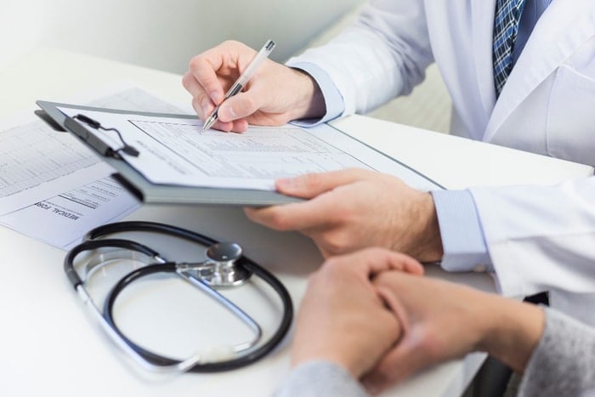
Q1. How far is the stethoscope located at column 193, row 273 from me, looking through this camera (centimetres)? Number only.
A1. 87

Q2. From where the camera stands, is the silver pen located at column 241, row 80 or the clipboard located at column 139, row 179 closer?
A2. clipboard

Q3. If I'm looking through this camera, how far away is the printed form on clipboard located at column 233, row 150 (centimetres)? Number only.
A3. 96

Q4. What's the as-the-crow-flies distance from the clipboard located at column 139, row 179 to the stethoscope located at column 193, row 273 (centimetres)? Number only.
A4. 10

